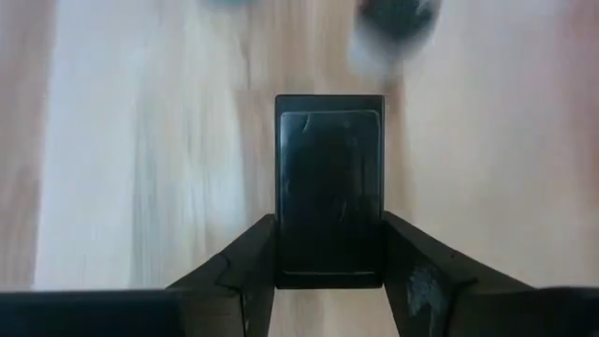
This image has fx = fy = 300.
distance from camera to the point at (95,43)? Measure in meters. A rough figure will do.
0.15
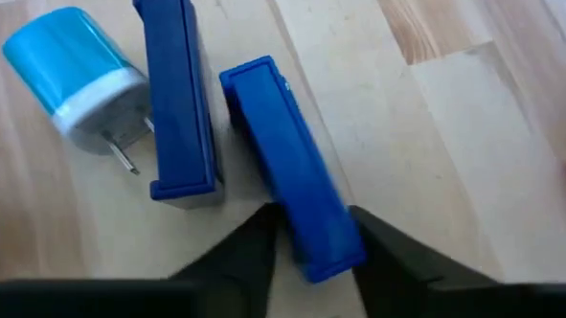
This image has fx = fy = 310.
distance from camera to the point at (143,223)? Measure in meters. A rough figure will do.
0.11
